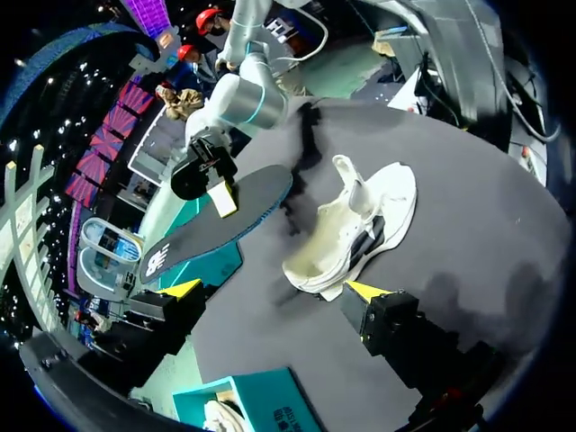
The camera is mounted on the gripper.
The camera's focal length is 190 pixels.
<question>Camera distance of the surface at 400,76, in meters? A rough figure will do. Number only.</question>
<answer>1.39</answer>
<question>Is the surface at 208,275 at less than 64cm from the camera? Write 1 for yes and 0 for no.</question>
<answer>1</answer>
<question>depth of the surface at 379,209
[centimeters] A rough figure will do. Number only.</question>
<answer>26</answer>
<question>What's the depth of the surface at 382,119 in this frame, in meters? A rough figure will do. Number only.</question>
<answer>0.42</answer>
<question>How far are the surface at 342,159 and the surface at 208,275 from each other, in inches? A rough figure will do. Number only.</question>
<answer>18</answer>
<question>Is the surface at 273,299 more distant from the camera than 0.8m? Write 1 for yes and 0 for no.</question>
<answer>0</answer>
